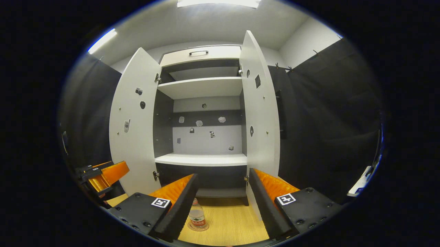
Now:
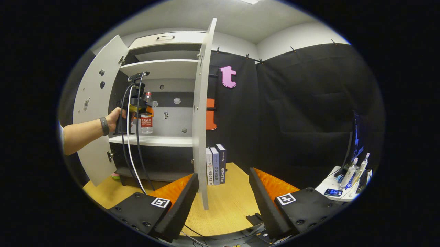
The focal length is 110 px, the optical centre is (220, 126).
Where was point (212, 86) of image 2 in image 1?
hidden
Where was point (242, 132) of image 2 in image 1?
[286, 144]
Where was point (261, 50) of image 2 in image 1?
[285, 57]
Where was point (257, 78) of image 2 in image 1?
[291, 87]
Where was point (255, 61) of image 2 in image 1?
[286, 70]
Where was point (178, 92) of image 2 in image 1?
[222, 110]
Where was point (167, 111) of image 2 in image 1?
[213, 130]
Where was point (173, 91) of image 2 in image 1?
[217, 109]
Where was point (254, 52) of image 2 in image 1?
[280, 60]
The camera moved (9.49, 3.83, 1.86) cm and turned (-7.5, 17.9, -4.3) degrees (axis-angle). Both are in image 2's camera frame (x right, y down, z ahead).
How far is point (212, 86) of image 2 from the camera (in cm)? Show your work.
Same point in image 1: hidden, so can't triangulate
Depth by eye ~ 100.7 cm
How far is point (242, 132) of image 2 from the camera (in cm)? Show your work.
Same point in image 1: (286, 144)
Lens distortion: too large to triangulate
Depth by eye ~ 111.3 cm
